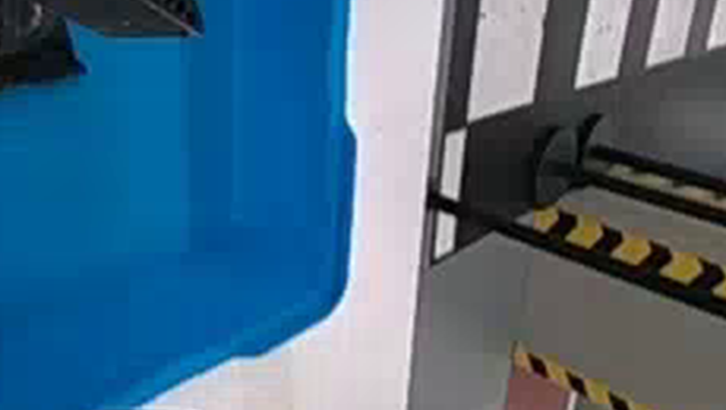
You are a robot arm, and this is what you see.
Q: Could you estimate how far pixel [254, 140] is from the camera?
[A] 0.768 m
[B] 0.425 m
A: [B]
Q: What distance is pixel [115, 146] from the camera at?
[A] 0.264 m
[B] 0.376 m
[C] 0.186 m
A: [B]
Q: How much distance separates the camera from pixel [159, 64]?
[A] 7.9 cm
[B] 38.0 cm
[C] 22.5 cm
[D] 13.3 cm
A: [B]
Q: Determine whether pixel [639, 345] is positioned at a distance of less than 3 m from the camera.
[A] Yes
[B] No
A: [A]
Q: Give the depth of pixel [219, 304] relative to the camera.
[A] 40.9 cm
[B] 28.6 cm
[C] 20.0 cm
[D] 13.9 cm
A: [A]
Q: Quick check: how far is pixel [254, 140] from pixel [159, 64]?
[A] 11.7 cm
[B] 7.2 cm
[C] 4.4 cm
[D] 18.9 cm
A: [B]
